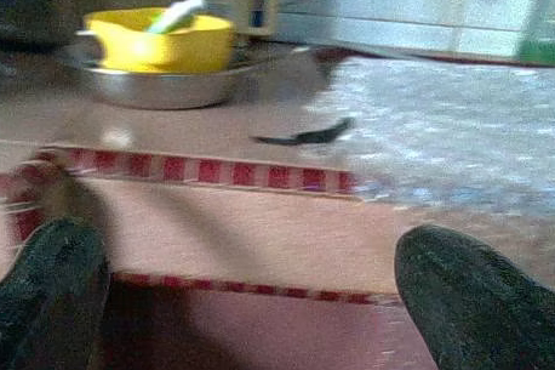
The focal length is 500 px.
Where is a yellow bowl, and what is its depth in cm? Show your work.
Location: (198, 47)
Endpoints: (99, 40), (232, 40)
Apparent size = 232 - 99 = 133 px
True size ≈ 10.0 cm
Distance = focal length * true size / apparent size = 500 * 10.0 / 133 = 37.6 cm
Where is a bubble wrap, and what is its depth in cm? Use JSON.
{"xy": [493, 138], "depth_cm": 28.9}
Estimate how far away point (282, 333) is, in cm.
36.1
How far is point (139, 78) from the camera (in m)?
0.347
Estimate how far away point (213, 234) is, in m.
0.298
